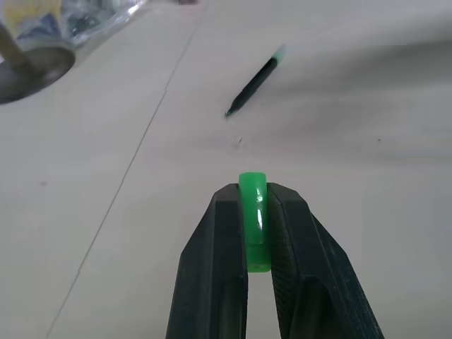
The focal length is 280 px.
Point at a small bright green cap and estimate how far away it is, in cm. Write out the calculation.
Position in the image: (254, 212)
Edges: (252, 172), (257, 272)
Apparent span = √((257 - 252)² + (272 - 172)²) = 100 px
Real span ≈ 3.2 cm
Distance = focal length · real span / apparent span = 280 · 3.2 / 100 = 9.0 cm
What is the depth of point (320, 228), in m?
0.072
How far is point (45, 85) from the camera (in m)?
0.445
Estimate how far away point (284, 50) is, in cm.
34.8
